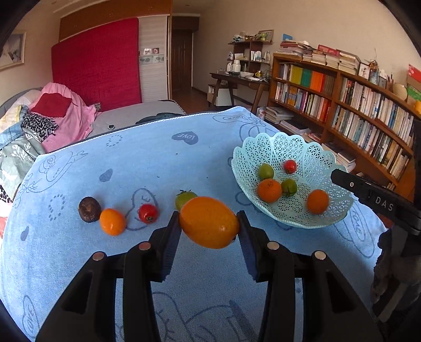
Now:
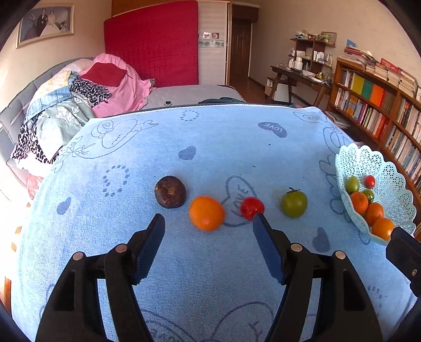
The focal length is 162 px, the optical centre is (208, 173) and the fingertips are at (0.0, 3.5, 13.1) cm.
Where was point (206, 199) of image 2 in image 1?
[108, 210]
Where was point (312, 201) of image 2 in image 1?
[212, 198]
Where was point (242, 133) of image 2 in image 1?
[155, 148]
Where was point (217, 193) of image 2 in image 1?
[125, 205]
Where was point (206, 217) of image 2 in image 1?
[110, 225]
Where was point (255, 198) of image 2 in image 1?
[150, 204]
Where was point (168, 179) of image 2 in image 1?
[86, 199]
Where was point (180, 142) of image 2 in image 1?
[102, 167]
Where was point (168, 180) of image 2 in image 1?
[85, 200]
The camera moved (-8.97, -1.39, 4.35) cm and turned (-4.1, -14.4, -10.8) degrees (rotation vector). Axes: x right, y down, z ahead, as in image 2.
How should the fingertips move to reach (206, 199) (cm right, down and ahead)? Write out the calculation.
Match in image 1: (108, 210)
Lens distortion: too large to triangulate
Depth by eye ≈ 17.8 cm
Right of the camera = (x - centre x) × depth / focal length = (206 - 208) × 17.8 / 162 = -0.2 cm
Down from the camera = (y - centre y) × depth / focal length = (199 - 173) × 17.8 / 162 = 2.9 cm
Offset = (right, down, depth) - fingertips = (-0.2, 2.9, 17.8) - (0.0, 3.5, 13.1) = (-0.2, -0.6, 4.7) cm
Between the fingers? no
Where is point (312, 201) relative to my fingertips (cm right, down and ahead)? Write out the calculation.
Match in image 1: (212, 198)
Lens distortion: too large to triangulate
Depth by eye ≈ 20.6 cm
Right of the camera ≈ 15.7 cm
Down from the camera ≈ 4.3 cm
Offset = (right, down, depth) - fingertips = (15.7, 4.3, 20.6) - (0.0, 3.5, 13.1) = (15.7, 0.8, 7.5) cm
Between the fingers? no
